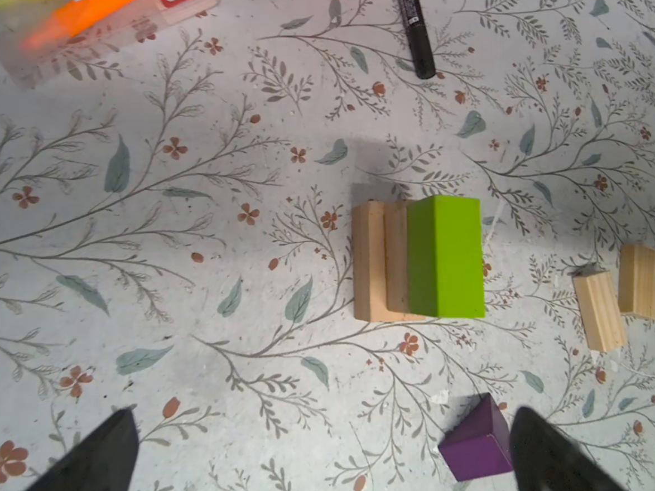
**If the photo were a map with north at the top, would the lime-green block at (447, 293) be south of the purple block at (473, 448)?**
No.

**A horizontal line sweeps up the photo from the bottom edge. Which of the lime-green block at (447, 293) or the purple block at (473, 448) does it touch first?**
The purple block.

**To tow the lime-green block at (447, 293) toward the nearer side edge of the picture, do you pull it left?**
No.

